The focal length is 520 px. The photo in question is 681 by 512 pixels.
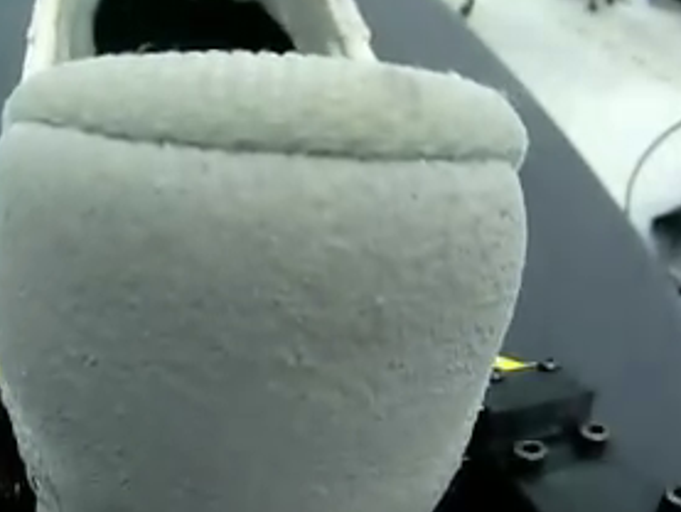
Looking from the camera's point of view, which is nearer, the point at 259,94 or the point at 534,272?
the point at 259,94

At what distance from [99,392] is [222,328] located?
0.68 inches

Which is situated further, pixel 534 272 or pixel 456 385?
pixel 534 272

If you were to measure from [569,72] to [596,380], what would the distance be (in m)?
2.225

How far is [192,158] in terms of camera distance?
5.1 cm

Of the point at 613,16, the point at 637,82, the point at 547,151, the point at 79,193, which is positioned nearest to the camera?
the point at 79,193

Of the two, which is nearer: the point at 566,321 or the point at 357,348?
the point at 357,348

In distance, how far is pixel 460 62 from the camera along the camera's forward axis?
11.26 inches

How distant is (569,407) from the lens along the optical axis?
82 mm

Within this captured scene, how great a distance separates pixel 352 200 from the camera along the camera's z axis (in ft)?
0.180

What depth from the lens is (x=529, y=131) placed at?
249mm

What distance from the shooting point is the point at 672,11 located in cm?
310.7

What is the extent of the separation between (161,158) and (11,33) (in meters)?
0.283

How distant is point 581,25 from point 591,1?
1.287 ft

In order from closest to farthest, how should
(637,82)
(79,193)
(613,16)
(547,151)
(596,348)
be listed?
(79,193)
(596,348)
(547,151)
(637,82)
(613,16)

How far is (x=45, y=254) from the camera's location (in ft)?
0.166

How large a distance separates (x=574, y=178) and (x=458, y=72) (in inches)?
3.68

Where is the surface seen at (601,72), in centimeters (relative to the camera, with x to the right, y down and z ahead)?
(124.2, -75.2, 208.5)

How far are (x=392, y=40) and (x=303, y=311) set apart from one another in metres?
0.272

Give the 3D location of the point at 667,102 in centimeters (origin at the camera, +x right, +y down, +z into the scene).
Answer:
(159.2, -60.1, 204.4)

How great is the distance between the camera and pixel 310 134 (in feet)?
0.176

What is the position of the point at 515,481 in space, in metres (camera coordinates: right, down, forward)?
(0.027, 0.034, 0.070)

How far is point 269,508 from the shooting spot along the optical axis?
62mm
